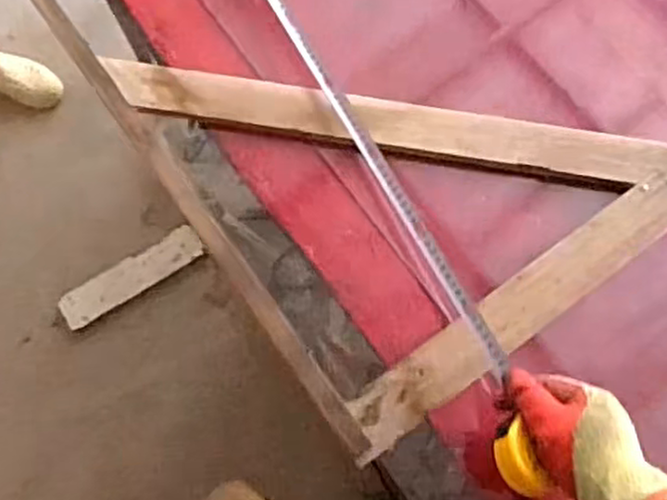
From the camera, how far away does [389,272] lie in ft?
2.639

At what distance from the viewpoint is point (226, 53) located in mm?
866

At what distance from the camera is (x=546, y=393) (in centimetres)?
63.9

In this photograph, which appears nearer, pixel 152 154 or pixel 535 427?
pixel 535 427

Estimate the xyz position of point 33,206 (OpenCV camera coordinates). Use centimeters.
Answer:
(-70.6, -10.4, 170.4)

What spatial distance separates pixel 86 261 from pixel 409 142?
1.069 m

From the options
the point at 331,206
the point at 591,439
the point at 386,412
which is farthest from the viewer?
the point at 331,206

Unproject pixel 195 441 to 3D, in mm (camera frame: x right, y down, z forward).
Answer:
(-294, 409, 1546)

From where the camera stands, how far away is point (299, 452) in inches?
61.09

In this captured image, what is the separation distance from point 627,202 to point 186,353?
3.457ft

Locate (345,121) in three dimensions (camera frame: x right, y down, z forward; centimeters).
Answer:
(1.4, -14.4, 80.2)

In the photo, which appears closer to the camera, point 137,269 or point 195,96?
point 195,96

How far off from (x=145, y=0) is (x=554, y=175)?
53.8 centimetres

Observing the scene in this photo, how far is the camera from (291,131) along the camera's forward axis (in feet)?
2.710

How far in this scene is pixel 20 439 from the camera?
1585 mm

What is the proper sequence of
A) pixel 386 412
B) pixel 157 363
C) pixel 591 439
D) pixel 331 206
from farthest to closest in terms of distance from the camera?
pixel 157 363
pixel 331 206
pixel 386 412
pixel 591 439

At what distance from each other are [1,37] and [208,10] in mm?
1346

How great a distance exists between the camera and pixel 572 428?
1.988ft

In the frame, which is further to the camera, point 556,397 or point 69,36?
point 69,36

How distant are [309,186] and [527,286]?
0.266 m

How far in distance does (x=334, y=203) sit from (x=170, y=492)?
955 mm

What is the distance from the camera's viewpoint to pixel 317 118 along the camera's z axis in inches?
32.25

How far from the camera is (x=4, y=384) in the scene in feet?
5.327
